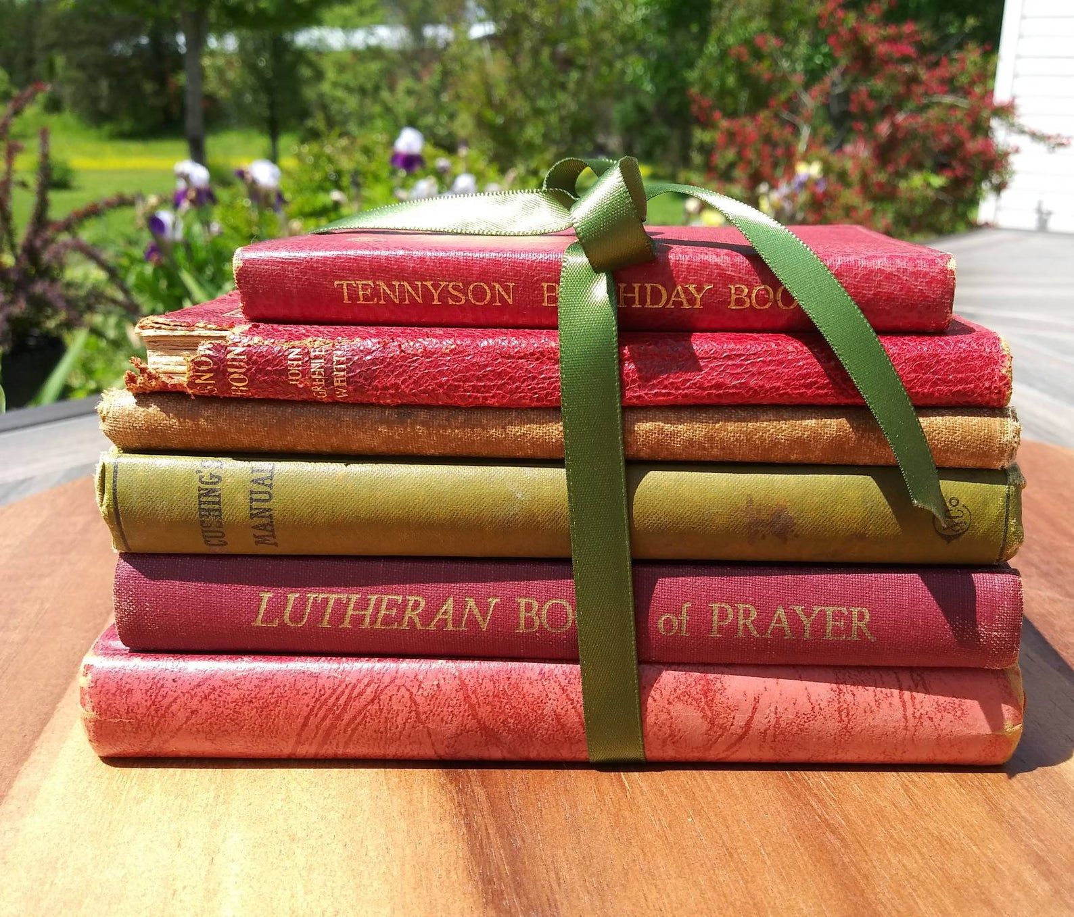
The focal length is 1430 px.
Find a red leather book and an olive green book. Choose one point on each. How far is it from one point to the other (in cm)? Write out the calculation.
Red leather book: at (538, 711), depth ~ 24.5 cm
Olive green book: at (542, 509), depth ~ 23.9 cm
Gap in the image plane ~ 3.5 cm
Depth gap = 24.5 - 23.9 = 0.6 cm
Straight-line distance = sqrt(gap in the image plane**2 + depth gap**2) = sqrt(3.5**2 + 0.6**2) = 3.6 cm
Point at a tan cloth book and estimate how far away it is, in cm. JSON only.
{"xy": [542, 429], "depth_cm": 23.7}
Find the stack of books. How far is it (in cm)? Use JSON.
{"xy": [449, 516], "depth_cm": 23.9}
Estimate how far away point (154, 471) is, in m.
0.240
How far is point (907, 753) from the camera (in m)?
0.245
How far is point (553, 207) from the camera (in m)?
0.269
